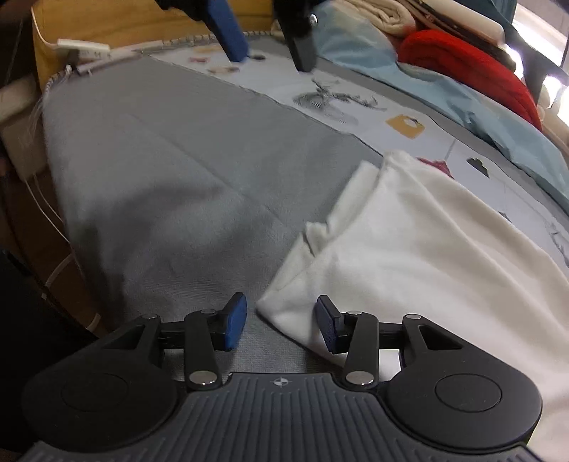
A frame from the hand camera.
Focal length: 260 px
Which one is deeper in the image, the spot at (373, 106) or the spot at (317, 32)?
=> It would be the spot at (317, 32).
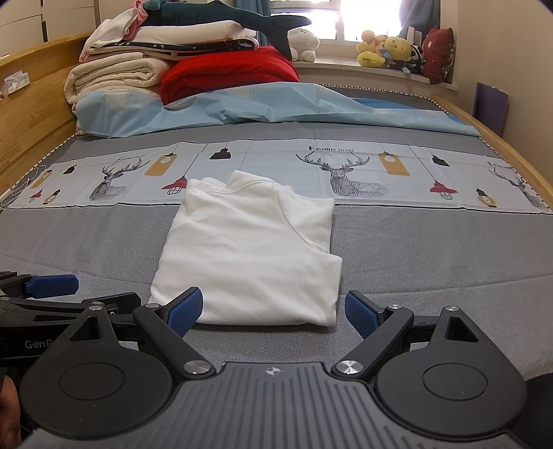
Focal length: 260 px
Which one is deeper in the image, the spot at (226, 151) or the spot at (491, 268)?
=> It would be the spot at (226, 151).
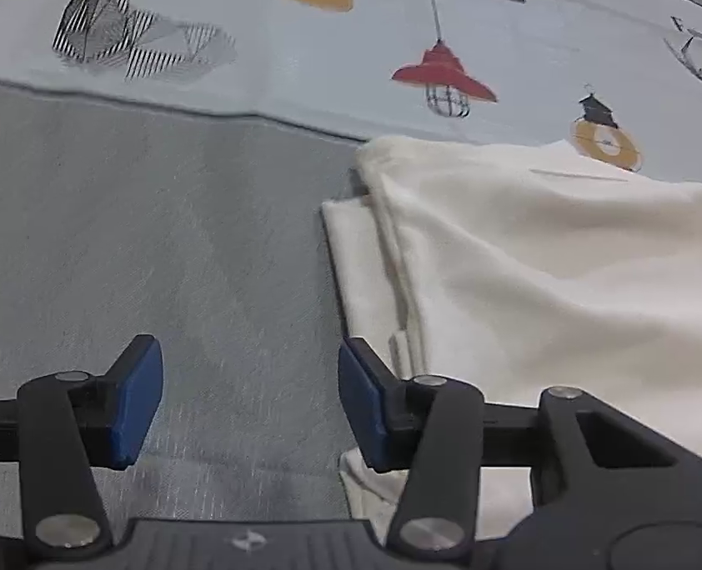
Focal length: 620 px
Which one is deeper in the image, the spot at (99, 392) or the spot at (428, 483)?
=> It would be the spot at (99, 392).
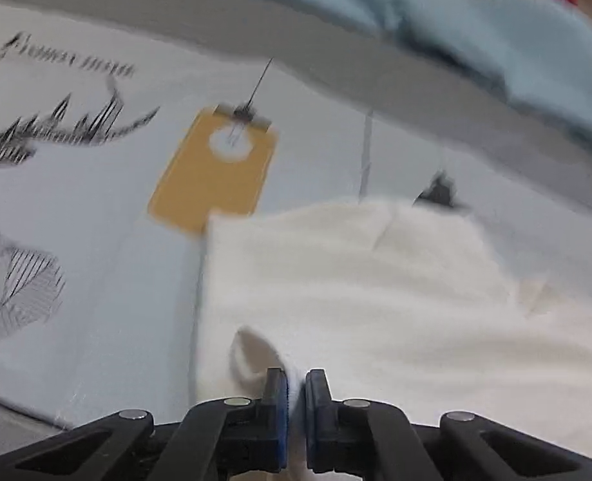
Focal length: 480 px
Which one is deeper in the image, the spot at (399, 232) or the spot at (26, 208)?
=> It would be the spot at (399, 232).
